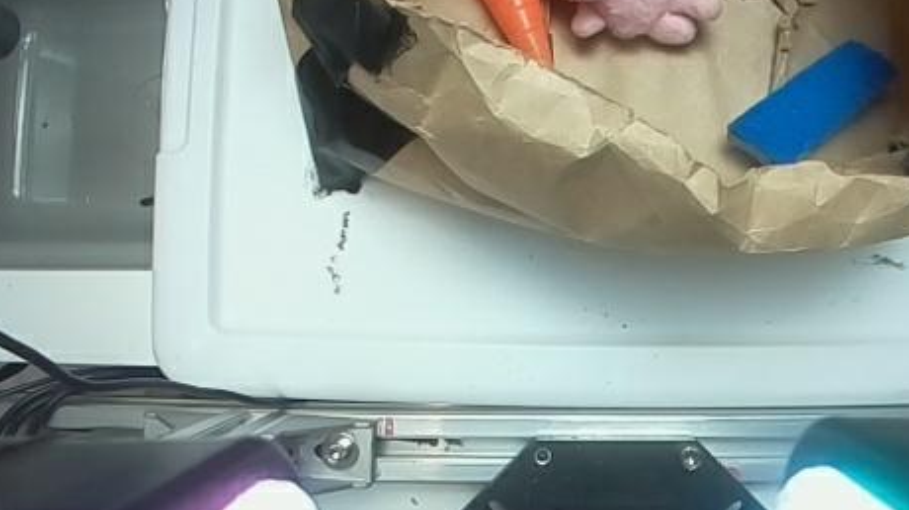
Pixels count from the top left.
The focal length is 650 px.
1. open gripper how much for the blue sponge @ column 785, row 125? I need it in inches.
Just about 1.1 in.
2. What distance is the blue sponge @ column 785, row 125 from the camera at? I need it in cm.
It's about 26.3 cm away.
